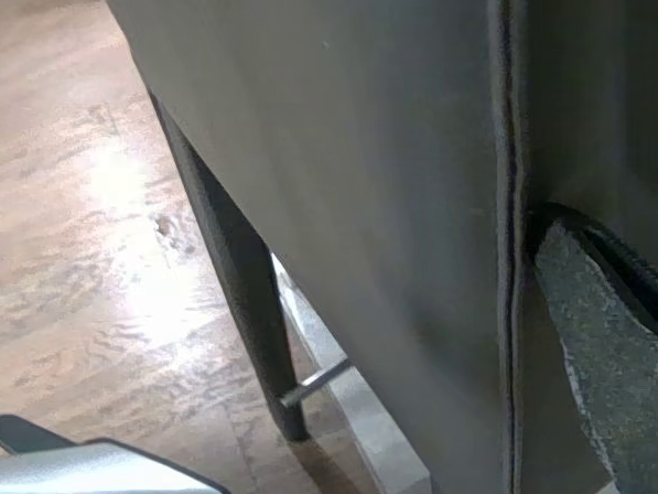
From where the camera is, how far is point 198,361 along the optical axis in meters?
0.94

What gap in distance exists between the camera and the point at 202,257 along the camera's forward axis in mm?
1061

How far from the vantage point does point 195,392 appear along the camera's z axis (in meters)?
0.92

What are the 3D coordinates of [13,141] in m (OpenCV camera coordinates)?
(-0.630, -0.213, 1.344)

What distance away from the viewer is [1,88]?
148.1cm

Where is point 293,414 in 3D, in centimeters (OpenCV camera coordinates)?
(-4.1, 18.3, 78.6)

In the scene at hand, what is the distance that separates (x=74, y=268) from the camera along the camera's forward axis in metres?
1.09

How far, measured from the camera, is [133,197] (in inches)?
46.30

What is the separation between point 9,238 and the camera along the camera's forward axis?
116.5cm

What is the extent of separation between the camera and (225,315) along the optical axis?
0.98m

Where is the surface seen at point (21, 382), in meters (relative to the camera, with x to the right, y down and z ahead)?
(-0.441, 0.194, 0.965)

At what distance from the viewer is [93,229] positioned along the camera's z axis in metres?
1.14
